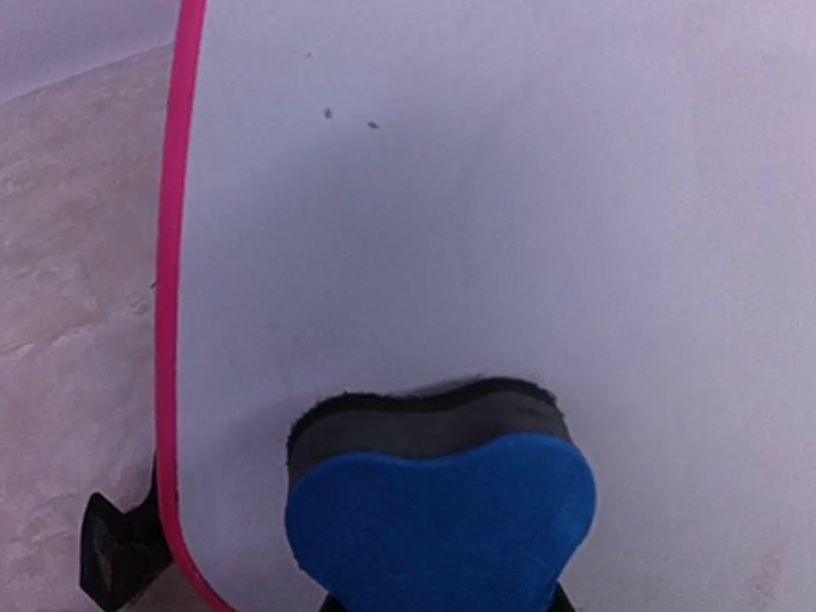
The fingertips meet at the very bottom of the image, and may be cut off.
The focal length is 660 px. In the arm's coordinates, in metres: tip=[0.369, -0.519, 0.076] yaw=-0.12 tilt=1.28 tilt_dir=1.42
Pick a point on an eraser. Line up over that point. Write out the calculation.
Eraser: pixel (438, 533)
Going straight down, the gripper lands at: (443, 607)
Error right in the image: about -0.002 m
Error up in the image: about 0.003 m
Image right, in the arm's axes = (cos(yaw), sin(yaw)) = (cos(-0.12), sin(-0.12)) = (0.993, -0.120)
Image up, in the arm's axes = (-sin(yaw), cos(yaw)) = (0.120, 0.993)
Move = error right * image right + error up * image up = -0.002 * (0.993, -0.120) + 0.003 * (0.120, 0.993) = (-0.002, 0.003) m
Goal = tip + move = (0.369, -0.519) + (-0.002, 0.003) = (0.367, -0.516) m
Length of the move = sqrt((-0.002)^2 + 0.003^2) = 0.004 m
Lined up already (within 0.02 m)? 0.004 < 0.02, so yes
